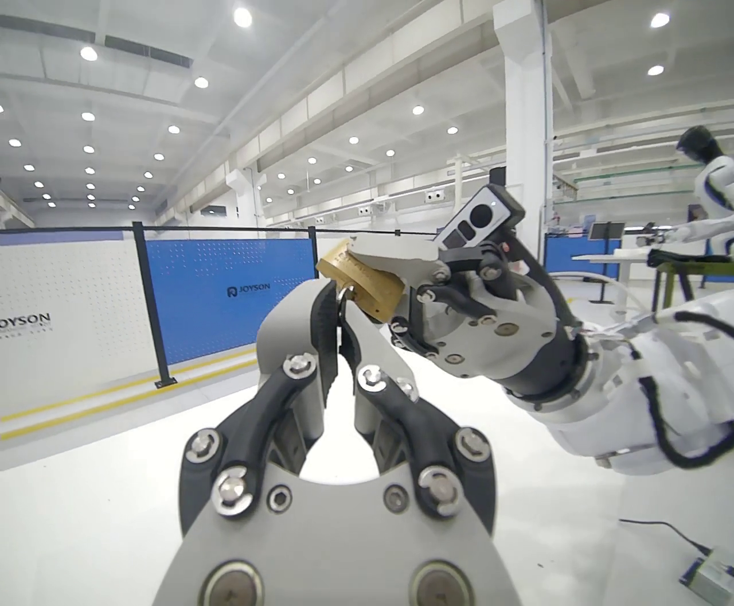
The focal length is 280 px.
What's the distance from my viewpoint to the lock seen at x=368, y=283, in cm? Reply in plain English.
Answer:
The scene depth at the lock seen at x=368, y=283 is 14.2cm.
Quick sanity check: the spot at x=88, y=279 more than 300cm out from the camera? Reply YES or NO.
Answer:
NO
How far apart, point to point, are the spot at x=289, y=237 and the lock seen at x=368, y=283, in cm? Reply in plain English.
Answer:
The segment joining the spot at x=289, y=237 and the lock seen at x=368, y=283 has a length of 260.4cm.
What depth does the camera see the spot at x=564, y=559 at, in cm? Reply in plain English.
Answer:
The spot at x=564, y=559 is at a depth of 23.1cm.
Taking depth into account, what's the distance between the spot at x=446, y=253 and the spot at x=88, y=279, in cm? Reply in plain English.
Answer:
From the spot at x=446, y=253 to the spot at x=88, y=279 it is 217.8cm.
Is distance camera to the spot at x=289, y=237 smaller than 400cm? Reply YES or NO.
Answer:
YES
